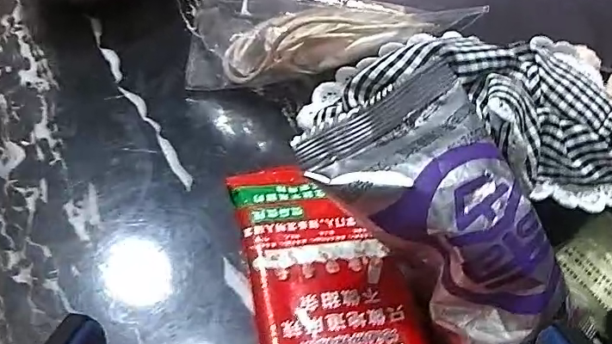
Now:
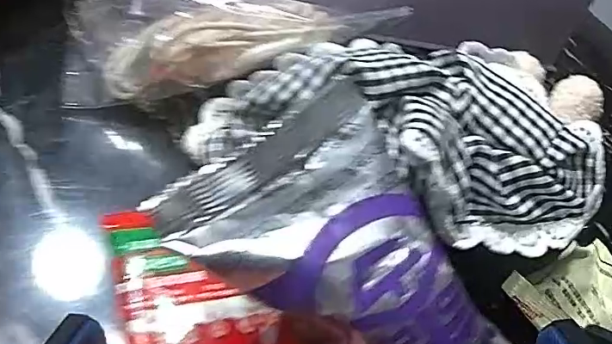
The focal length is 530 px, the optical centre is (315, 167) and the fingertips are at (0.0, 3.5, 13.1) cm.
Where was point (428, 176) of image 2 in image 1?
[509, 136]
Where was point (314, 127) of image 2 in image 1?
[418, 94]
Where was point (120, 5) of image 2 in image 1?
[229, 6]
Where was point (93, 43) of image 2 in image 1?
[207, 36]
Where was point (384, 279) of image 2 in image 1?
[478, 205]
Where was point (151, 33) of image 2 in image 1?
[264, 28]
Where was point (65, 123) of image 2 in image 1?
[186, 102]
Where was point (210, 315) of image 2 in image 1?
[323, 255]
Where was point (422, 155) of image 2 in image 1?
[504, 117]
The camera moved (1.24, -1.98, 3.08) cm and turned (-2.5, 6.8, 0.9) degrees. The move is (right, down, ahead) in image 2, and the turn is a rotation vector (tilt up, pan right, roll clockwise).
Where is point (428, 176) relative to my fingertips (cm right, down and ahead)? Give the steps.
Same point in image 1: (509, 136)
Lens distortion: small
Without the rotation = (509, 136) rotated by (2.5, -6.8, -0.9) degrees = (440, 112)
Disparity in y = 112 − 176 = -64 px
Pixels from centre = 112 − 167 = -55 px
Depth = (focal length × move down − pixels from centre × move ahead) / disparity = (530 × (-1.98) − (-55) × 3.08) / (-64) = (-1049.4 − (-169.4)) / (-64) = -880 / (-64) = 13.8 cm
Right of the camera = (x − centre x) × depth / focal length = (428 − 315) × 13.8 / 530 = 2.9 cm
Down from the camera = (y − centre y) × depth / focal length = (176 − 167) × 13.8 / 530 = 0.2 cm
From the fingertips = (right, down, depth) − fingertips = (2.9, 0.2, 13.8) − (0.0, 3.5, 13.1) = (2.9, -3.3, 0.7) cm
Between the fingers? no
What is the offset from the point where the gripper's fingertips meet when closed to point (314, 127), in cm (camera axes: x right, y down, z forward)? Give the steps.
Same point in image 1: (418, 94)
Lens distortion: small
Without the rotation = (418, 94) rotated by (2.5, -6.8, -0.9) degrees = (353, 70)
Disparity in y = 70 − 127 = -57 px
Pixels from centre = 70 − 167 = -97 px
Depth = (focal length × move down − pixels from centre × move ahead) / disparity = (530 × (-1.98) − (-97) × 3.08) / (-57) = (-1049.4 − (-298.76)) / (-57) = -750.64 / (-57) = 13.2 cm
Right of the camera = (x − centre x) × depth / focal length = (314 − 315) × 13.2 / 530 = 0.0 cm
Down from the camera = (y − centre y) × depth / focal length = (127 − 167) × 13.2 / 530 = -1.0 cm
From the fingertips = (right, down, depth) − fingertips = (0.0, -1.0, 13.2) − (0.0, 3.5, 13.1) = (0.0, -4.5, 0.1) cm
Between the fingers? no
